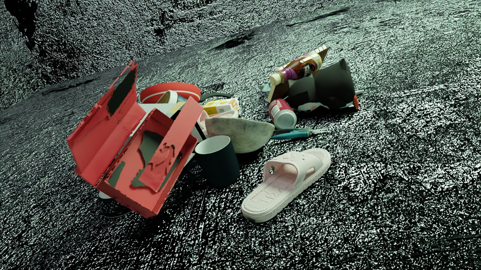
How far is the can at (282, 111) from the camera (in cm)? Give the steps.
Edges: (282, 98), (282, 129)
Physical size ≈ 8.6 cm
Size in pixels = 129 - 98 = 31 px
Focal length ≈ 340 px
Distance from the camera = focal length × physical size / size in pixels = 340 × 8.6 / 31 = 94.3 cm
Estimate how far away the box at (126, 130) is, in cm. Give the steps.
Edges: (189, 97), (114, 216)
Physical size ≈ 28.7 cm
Size in pixels = √((189 - 114)² + (216 - 97)²) = 141 px
Distance from the camera = focal length × physical size / size in pixels = 340 × 28.7 / 141 = 69.2 cm
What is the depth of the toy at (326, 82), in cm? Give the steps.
Edges: (286, 99), (357, 99)
Physical size ≈ 19.9 cm
Size in pixels = 357 - 286 = 71 px
Distance from the camera = focal length × physical size / size in pixels = 340 × 19.9 / 71 = 95.3 cm
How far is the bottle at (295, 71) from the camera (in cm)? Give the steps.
Edges: (270, 82), (320, 57)
Physical size ≈ 16.6 cm
Size in pixels = √((320 - 270)² + (82 - 57)²) = 56 px
Distance from the camera = focal length × physical size / size in pixels = 340 × 16.6 / 56 = 100.8 cm
